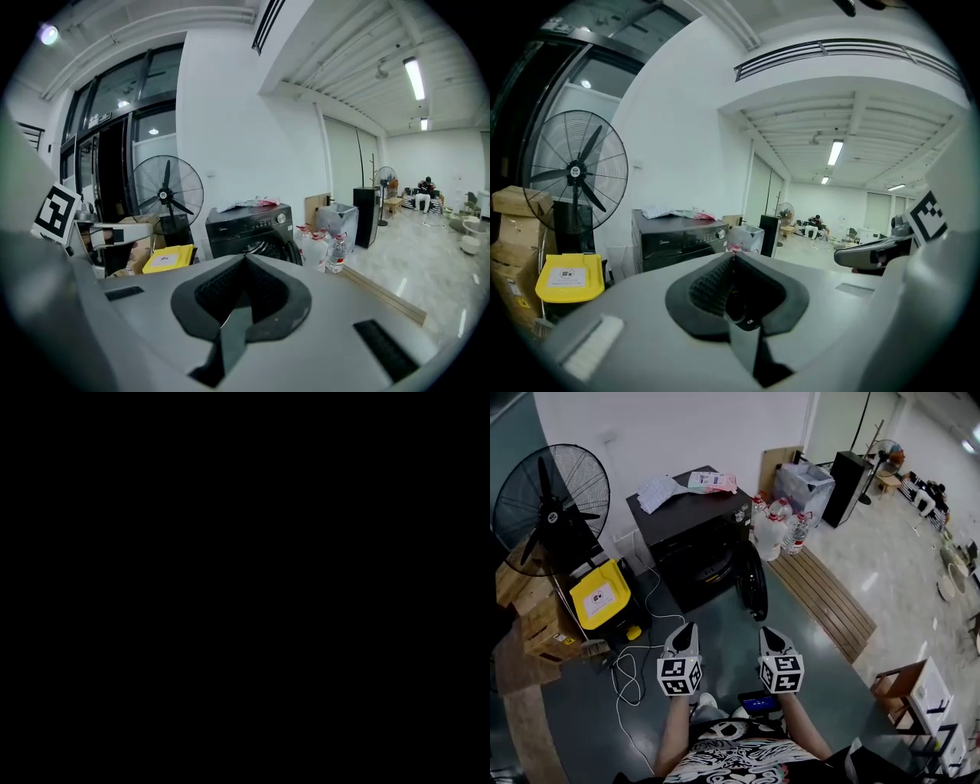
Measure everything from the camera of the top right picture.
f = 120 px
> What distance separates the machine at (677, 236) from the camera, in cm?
The machine at (677, 236) sits about 52.6 centimeters away.
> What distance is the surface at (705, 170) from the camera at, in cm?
The camera is 153.6 centimeters from the surface at (705, 170).
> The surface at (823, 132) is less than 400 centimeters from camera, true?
yes
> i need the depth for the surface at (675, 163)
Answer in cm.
The depth is 118.4 centimeters.
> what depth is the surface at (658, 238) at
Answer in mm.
That's 455 millimeters.
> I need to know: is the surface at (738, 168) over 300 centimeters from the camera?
no
